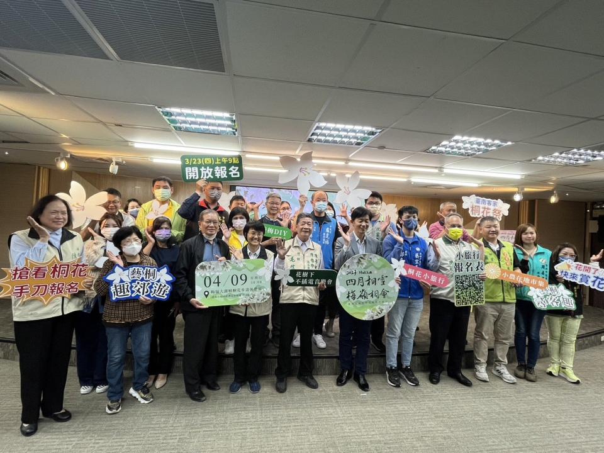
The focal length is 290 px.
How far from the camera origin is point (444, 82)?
221cm

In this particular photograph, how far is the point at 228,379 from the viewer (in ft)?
8.43

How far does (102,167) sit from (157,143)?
2827mm

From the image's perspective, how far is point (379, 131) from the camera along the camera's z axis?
336 centimetres

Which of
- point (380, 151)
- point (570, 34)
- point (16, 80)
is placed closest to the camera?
point (570, 34)

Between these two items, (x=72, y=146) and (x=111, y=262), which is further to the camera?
(x=72, y=146)

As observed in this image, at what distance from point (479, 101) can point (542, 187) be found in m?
5.25

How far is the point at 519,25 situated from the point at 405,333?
231 centimetres

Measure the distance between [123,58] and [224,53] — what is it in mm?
738

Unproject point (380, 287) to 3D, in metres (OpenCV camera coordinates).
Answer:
(0.64, 0.50, 2.37)

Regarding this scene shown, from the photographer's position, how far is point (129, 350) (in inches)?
107

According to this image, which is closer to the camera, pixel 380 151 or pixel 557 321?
pixel 557 321

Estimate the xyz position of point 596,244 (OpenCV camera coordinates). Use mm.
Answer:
(8078, 492, 7926)

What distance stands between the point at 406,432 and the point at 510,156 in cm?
397

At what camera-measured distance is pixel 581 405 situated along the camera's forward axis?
242cm

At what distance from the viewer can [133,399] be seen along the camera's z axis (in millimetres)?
2223

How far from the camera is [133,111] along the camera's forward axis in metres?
3.01

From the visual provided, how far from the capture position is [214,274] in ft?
7.00

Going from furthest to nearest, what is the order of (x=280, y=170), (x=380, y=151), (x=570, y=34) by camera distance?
(x=280, y=170), (x=380, y=151), (x=570, y=34)

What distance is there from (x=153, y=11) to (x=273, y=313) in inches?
101

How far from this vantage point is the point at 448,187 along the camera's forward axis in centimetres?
677

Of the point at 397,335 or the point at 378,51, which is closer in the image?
the point at 378,51

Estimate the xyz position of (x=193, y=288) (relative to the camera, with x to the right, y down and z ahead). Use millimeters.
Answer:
(-818, 467, 2176)
